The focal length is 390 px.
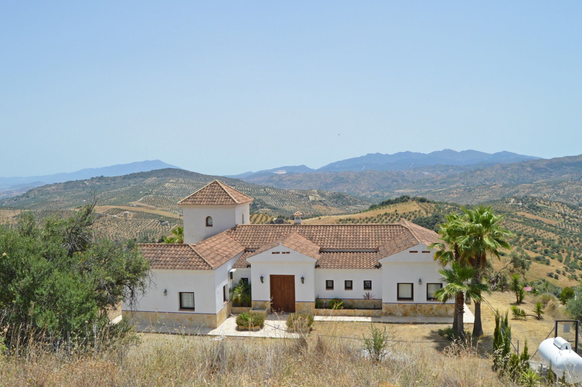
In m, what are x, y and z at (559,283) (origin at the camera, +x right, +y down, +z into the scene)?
(27.55, 9.27, 40.18)

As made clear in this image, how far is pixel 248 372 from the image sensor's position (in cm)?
835

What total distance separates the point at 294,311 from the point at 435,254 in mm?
8869

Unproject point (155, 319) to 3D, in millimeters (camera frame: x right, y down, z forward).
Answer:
(-7522, 6992, 21766)

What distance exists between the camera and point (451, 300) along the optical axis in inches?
892

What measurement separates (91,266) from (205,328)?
1024cm

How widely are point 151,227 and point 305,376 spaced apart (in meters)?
74.0

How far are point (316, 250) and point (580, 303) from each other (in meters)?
13.7

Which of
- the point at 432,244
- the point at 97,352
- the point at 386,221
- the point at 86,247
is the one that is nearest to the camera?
the point at 97,352

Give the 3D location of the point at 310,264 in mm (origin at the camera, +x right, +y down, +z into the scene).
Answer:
(1159, 4150, 22962)

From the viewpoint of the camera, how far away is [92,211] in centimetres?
1454

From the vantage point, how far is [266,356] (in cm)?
915

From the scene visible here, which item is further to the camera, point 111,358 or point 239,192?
point 239,192

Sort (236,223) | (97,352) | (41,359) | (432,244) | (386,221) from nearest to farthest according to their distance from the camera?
1. (41,359)
2. (97,352)
3. (432,244)
4. (236,223)
5. (386,221)

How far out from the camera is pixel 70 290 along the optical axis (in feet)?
33.4

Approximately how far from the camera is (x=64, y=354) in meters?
8.79

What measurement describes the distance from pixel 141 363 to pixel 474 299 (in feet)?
49.0

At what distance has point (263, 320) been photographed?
69.4ft

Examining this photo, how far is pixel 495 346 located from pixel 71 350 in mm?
14105

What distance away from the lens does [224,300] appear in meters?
22.9

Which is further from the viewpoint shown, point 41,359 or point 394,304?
point 394,304

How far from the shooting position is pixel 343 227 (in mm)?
27821

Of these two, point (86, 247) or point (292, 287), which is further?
point (292, 287)
